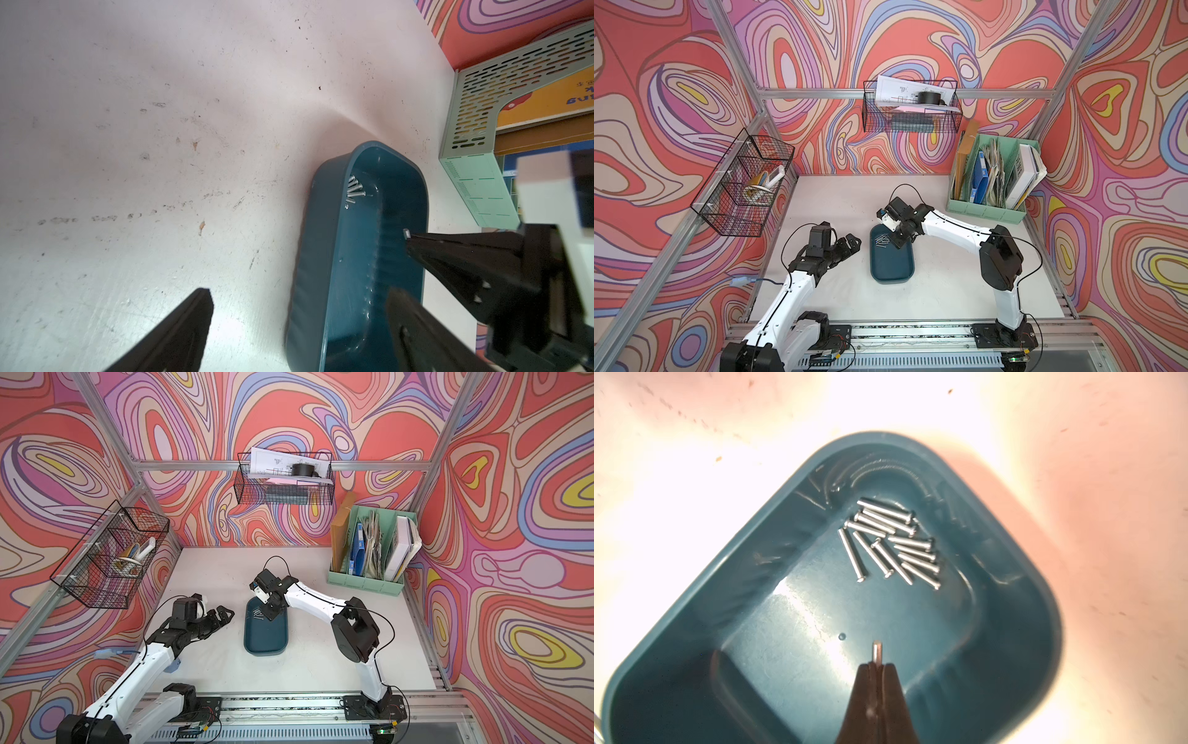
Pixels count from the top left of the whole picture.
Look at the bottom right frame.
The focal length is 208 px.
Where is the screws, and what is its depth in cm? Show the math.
Pixel: (892, 539)
Opposite edges: (889, 535), (931, 546)
Size in the image = sqrt((931 - 889)^2 + (546 - 535)^2) = 43 px
True size ≈ 3.4 cm
Distance = focal length * true size / size in the image = 208 * 3.4 / 43 = 16.4 cm
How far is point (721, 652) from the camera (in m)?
0.175
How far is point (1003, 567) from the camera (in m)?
0.119
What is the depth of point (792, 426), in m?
0.165
